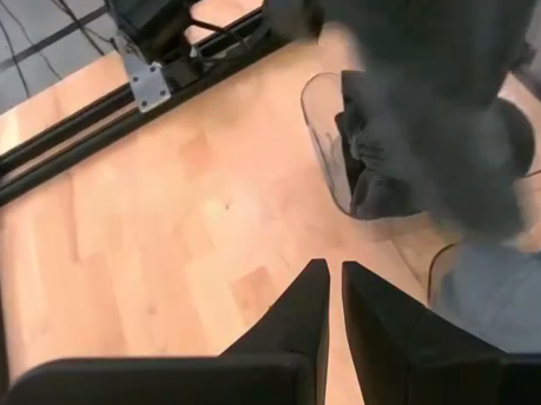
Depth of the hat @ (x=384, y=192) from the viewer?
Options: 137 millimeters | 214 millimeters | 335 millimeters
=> 335 millimeters
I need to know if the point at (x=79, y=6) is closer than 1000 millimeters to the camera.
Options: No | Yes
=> No
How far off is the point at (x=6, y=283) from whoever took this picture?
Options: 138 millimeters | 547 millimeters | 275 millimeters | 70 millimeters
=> 547 millimeters
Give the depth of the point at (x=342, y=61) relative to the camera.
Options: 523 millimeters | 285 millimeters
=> 523 millimeters
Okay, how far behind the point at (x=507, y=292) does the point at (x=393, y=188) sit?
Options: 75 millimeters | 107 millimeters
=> 107 millimeters
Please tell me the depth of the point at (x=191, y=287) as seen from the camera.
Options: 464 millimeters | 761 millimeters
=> 464 millimeters
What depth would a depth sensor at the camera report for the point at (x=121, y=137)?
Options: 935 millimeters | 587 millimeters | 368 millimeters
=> 587 millimeters
